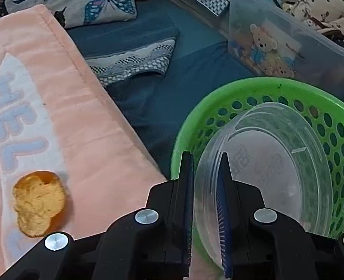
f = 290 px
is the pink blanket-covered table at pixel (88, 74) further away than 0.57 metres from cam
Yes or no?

No.

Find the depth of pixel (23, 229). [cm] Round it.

Roughly 22 centimetres.

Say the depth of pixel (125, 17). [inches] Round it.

Roughly 38 inches.

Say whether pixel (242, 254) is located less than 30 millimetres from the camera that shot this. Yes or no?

No.

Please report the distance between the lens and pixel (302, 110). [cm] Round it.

Roughly 37 centimetres.

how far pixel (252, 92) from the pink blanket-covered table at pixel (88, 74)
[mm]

Roughly 211 millimetres.

